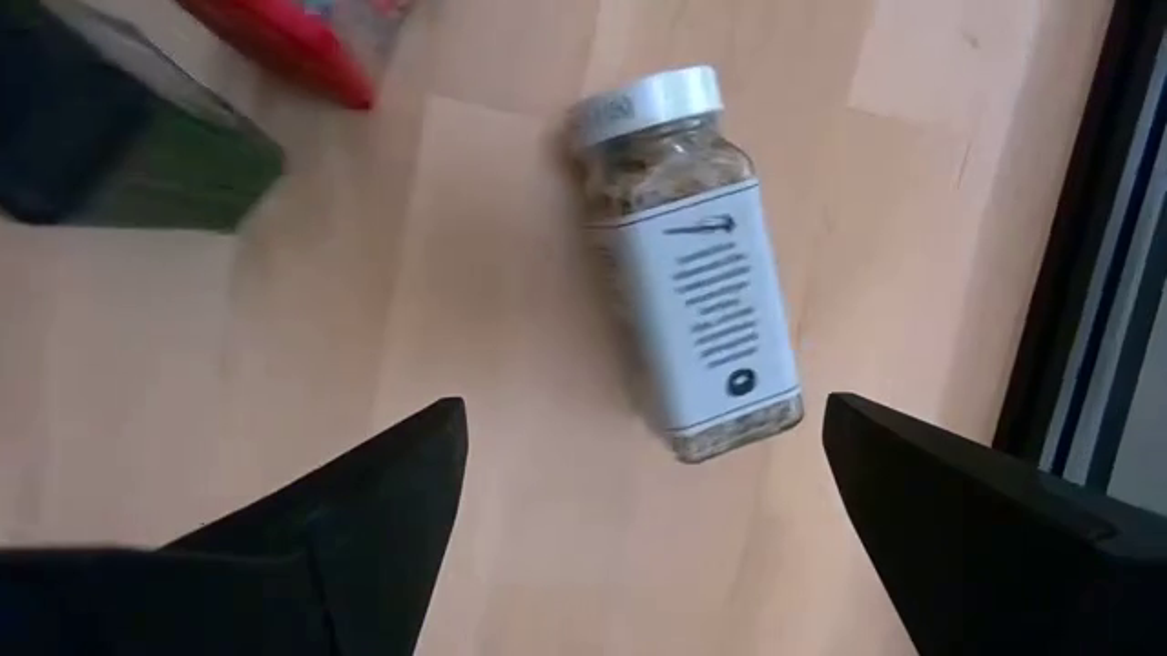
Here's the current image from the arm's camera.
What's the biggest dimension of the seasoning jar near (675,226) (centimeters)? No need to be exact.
Roughly 11 centimeters
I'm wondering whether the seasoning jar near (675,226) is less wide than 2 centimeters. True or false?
False
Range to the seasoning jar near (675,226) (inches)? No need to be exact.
Roughly 6 inches
